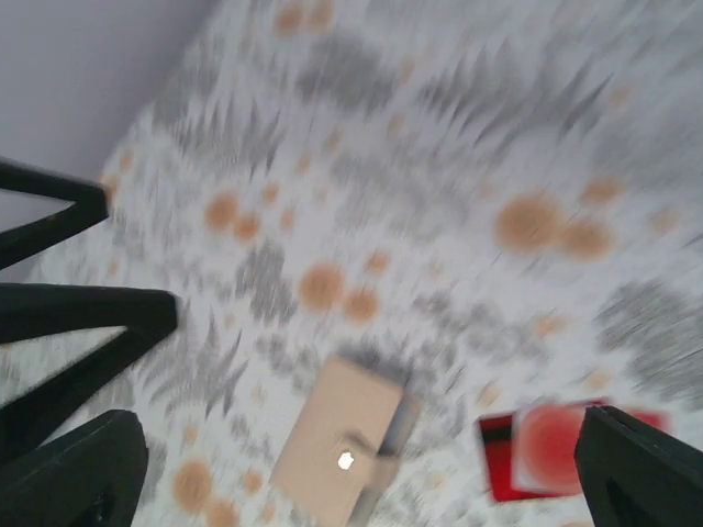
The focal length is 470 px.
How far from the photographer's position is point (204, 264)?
0.458 m

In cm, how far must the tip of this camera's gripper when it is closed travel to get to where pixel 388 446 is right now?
26.0

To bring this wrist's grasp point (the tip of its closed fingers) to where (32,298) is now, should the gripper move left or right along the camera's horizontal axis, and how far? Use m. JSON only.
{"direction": "left", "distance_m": 0.088}

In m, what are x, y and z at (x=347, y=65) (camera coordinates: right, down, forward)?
(-0.004, -0.197, 0.469)

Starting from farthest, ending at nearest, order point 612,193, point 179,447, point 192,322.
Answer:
point 192,322
point 179,447
point 612,193

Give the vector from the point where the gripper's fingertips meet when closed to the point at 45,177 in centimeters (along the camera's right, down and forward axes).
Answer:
(-13.4, -7.2, 10.8)

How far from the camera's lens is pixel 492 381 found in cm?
32.2

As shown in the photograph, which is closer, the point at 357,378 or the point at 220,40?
the point at 357,378

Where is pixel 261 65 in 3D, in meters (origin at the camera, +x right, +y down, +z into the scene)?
(-0.098, -0.217, 0.518)

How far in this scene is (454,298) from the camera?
0.352 meters

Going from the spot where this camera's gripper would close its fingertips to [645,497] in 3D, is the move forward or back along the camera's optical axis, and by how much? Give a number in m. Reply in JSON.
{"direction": "back", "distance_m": 0.019}

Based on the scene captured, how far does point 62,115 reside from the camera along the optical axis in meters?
0.547

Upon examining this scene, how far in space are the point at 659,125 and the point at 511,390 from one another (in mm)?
217

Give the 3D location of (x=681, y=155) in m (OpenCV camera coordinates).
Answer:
(0.228, -0.075, 0.321)

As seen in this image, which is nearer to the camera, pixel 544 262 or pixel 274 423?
pixel 544 262

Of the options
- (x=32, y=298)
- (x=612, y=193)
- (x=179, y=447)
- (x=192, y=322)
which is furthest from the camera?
(x=192, y=322)

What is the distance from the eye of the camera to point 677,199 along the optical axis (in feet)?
1.029

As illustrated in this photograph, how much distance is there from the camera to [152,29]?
579 mm

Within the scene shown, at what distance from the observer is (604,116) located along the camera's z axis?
0.351 metres

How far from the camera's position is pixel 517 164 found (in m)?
0.366

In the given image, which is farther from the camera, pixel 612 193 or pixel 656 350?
pixel 612 193

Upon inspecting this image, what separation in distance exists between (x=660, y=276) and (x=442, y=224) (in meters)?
0.153

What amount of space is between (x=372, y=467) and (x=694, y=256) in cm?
24.9

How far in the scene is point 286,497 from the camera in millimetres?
352

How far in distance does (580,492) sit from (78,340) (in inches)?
18.78

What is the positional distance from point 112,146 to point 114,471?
611mm

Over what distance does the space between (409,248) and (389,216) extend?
0.035 metres
